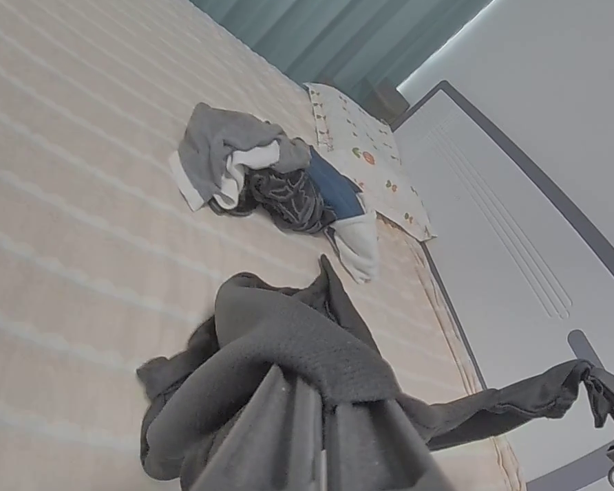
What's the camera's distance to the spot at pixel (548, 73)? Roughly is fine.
Roughly 100 cm
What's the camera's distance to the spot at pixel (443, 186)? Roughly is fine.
Roughly 118 cm
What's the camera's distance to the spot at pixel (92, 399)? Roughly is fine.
Roughly 29 cm
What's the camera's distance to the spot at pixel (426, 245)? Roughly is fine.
Roughly 113 cm
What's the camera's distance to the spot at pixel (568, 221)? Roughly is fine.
Roughly 78 cm
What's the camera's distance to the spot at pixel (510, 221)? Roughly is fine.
Roughly 92 cm
